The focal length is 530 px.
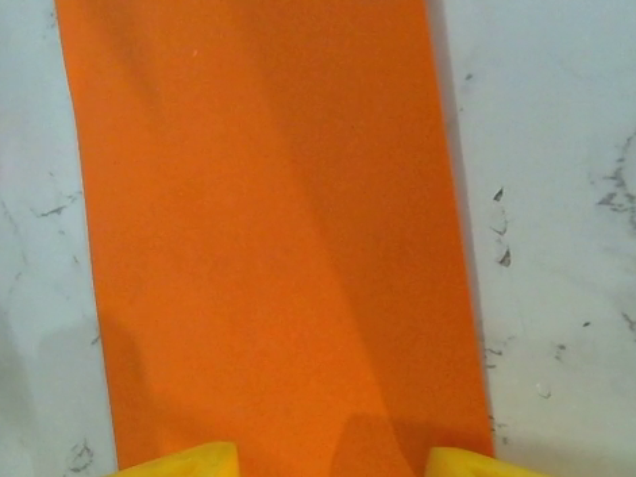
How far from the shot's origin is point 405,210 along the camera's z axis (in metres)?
0.093

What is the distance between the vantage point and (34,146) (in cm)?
15.9

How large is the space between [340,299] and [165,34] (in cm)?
7.5

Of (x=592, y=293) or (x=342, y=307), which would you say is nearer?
(x=592, y=293)

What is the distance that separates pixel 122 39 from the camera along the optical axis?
135mm

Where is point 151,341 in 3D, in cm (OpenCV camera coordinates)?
(-4.1, 2.5, 13.1)

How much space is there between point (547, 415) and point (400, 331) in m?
0.027

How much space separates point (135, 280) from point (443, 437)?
84 mm

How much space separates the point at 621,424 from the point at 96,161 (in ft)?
0.431

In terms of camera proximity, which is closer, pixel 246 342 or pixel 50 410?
pixel 246 342

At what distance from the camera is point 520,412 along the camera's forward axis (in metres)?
0.083

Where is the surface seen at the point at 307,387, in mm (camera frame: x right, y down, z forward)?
(-2, 29, 104)

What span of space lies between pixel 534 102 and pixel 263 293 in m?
0.062

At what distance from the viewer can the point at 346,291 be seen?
0.099 meters

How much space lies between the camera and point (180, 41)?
12.3 cm

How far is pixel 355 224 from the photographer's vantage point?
3.85 inches

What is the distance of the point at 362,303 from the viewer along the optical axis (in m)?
0.097

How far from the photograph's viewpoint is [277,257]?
108 mm

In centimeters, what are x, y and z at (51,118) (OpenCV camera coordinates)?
(-7.5, -3.4, 15.4)

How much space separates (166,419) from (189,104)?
75mm

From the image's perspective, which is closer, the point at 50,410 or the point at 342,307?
the point at 342,307

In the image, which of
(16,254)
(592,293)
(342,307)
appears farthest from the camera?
(16,254)

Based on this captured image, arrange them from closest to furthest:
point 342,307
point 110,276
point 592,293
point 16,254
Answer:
point 592,293 → point 342,307 → point 110,276 → point 16,254
